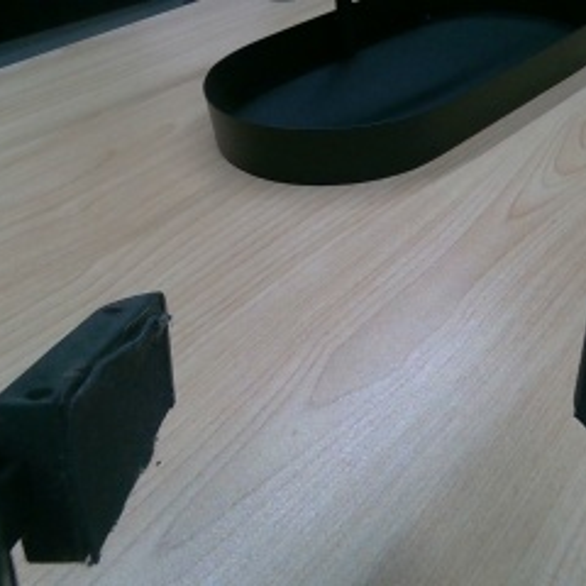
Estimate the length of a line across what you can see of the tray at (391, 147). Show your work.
True size ≈ 19.7 cm
Opposite edges: (203, 92), (540, 92)
Apparent size = 540 - 203 = 337 px
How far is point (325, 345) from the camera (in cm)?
19.1
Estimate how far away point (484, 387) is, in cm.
17.1
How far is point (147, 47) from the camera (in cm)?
46.4
